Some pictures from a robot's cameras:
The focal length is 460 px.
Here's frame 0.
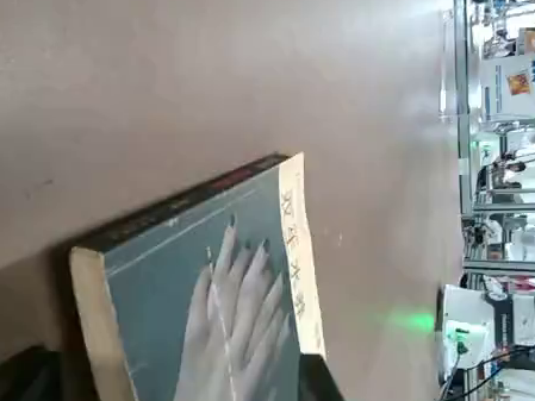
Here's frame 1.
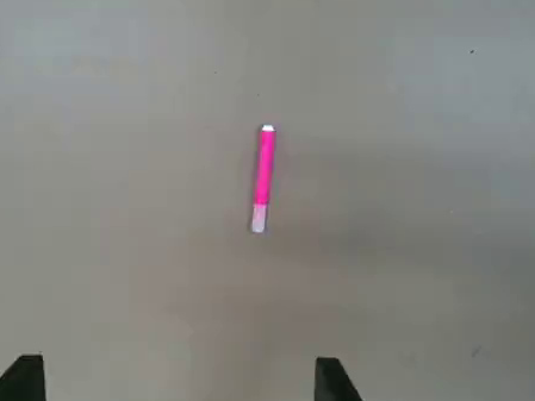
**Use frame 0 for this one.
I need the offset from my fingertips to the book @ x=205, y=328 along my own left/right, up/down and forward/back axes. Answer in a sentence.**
I can touch the book @ x=205, y=328 with my fingertips by moving 0.007 metres right, 0.000 metres up and 0.032 metres forward.

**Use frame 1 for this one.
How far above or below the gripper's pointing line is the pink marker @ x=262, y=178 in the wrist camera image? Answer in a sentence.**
Aligning the fingers with the pink marker @ x=262, y=178, as seen in the wrist camera, takes a vertical move of 0.042 metres up.

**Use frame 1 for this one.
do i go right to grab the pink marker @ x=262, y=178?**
Yes.

